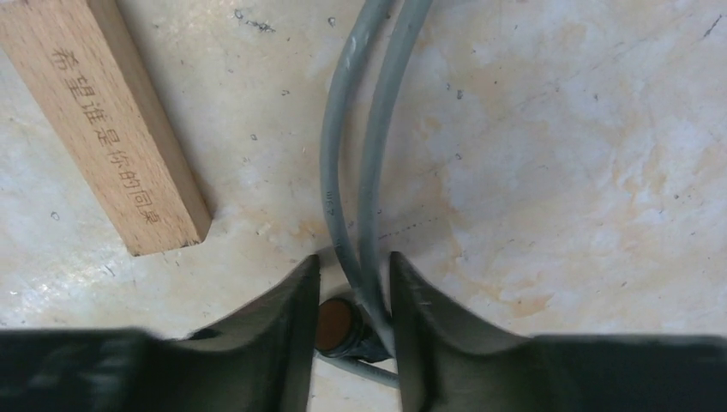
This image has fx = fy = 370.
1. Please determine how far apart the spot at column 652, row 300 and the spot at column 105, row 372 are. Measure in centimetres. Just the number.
23.2
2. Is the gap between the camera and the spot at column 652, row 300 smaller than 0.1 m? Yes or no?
No.
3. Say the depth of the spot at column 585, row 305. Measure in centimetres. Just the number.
18.3
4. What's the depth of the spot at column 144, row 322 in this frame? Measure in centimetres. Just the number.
15.7
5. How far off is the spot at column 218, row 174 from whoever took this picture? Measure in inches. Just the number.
5.0
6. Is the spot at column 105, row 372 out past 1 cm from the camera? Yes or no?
Yes.
